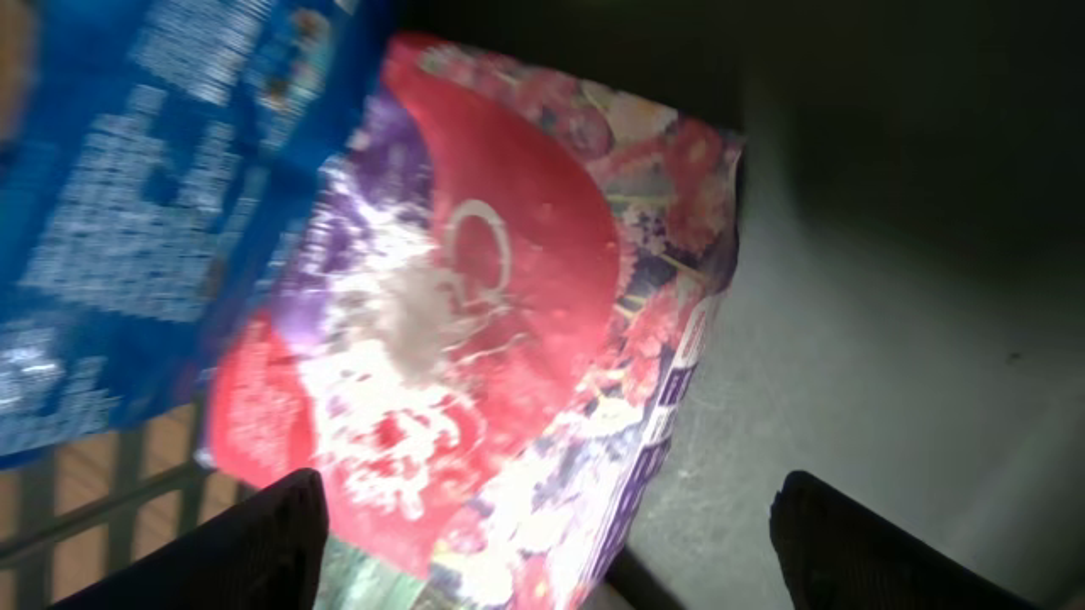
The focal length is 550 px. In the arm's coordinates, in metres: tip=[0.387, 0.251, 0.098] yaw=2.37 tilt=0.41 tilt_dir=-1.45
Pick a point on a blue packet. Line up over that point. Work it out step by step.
Blue packet: pixel (197, 100)
Where the gripper would land: (579, 443)
Gap right in the picture ≈ -0.070 m
Gap up in the picture ≈ 0.070 m
Picture right, in the arm's axes = (cos(yaw), sin(yaw)) = (cos(2.37), sin(2.37)) = (-0.717, 0.697)
Picture up, in the arm's axes = (-sin(yaw), cos(yaw)) = (-0.697, -0.717)
Move = gap right × picture right + gap up × picture up = -0.070 × (-0.717, 0.697) + 0.070 × (-0.697, -0.717) = (0.001, -0.099) m
Target = tip + move = (0.387, 0.251) + (0.001, -0.099) = (0.388, 0.152) m
Length of the move = √(0.001² + (-0.099)²) = 0.099 m
Lined up before the move (within 0.02 m)? 0.099 ≥ 0.02, so no
